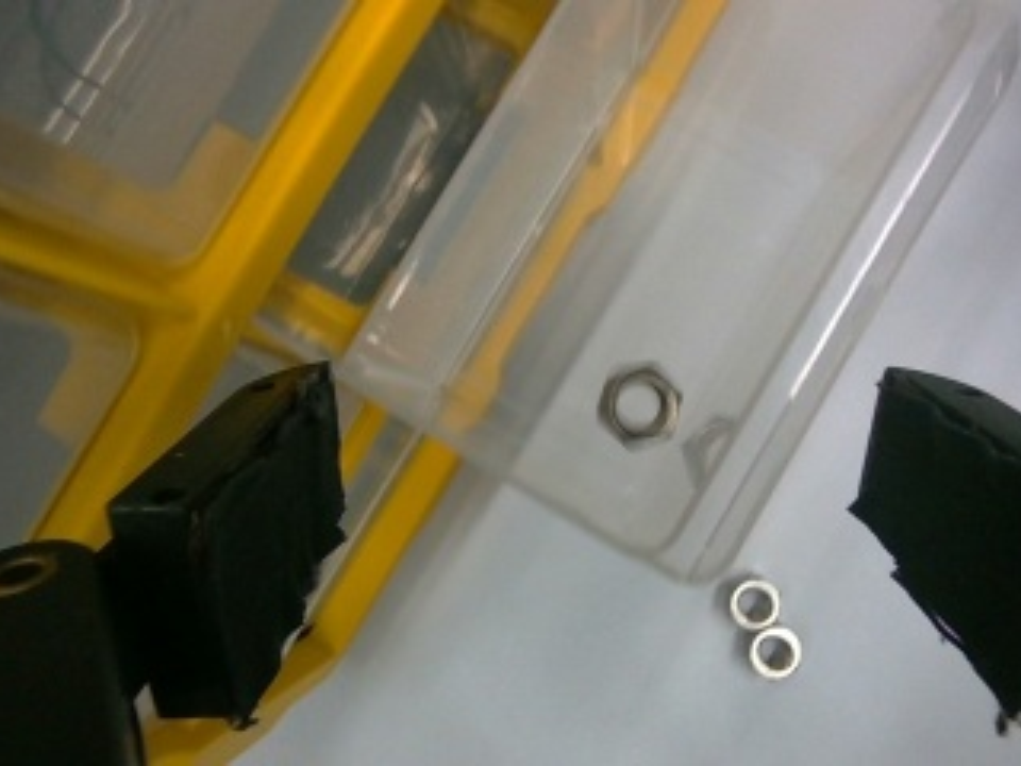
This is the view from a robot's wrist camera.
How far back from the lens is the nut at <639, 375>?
12.6in
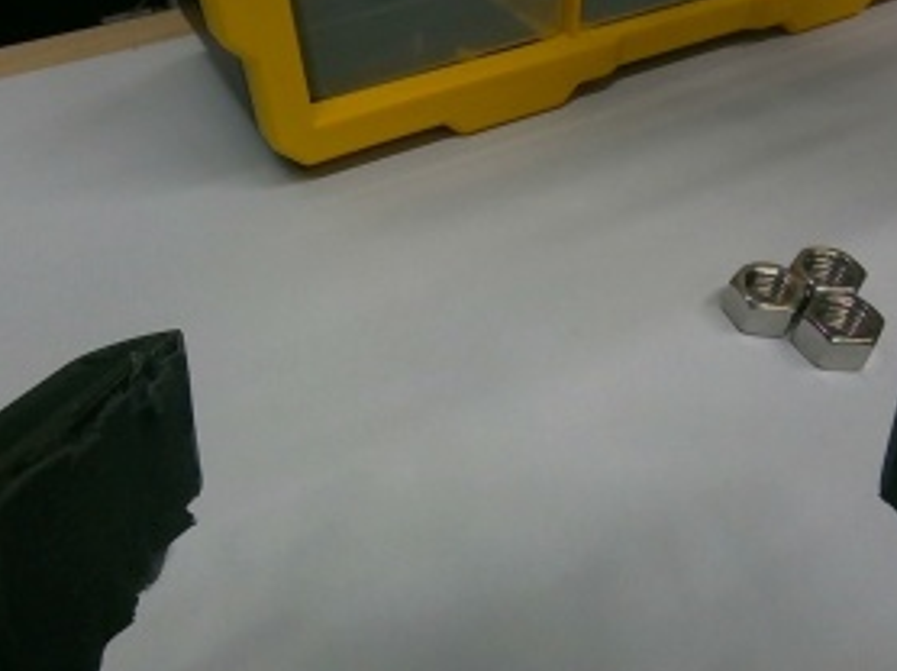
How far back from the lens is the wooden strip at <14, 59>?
14.0in
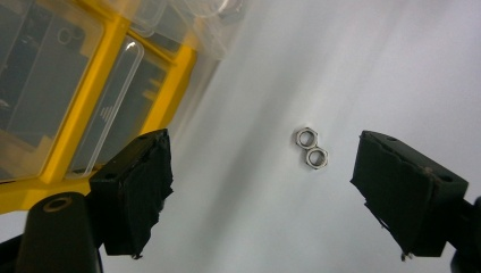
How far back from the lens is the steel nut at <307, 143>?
10.1in
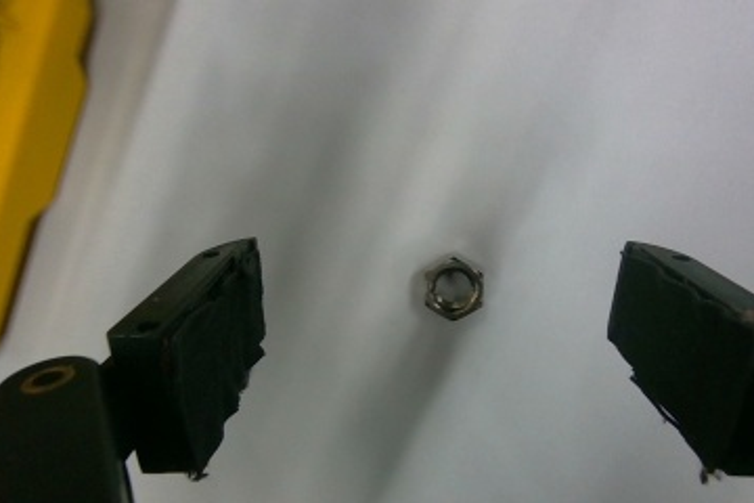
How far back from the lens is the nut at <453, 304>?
6.4in
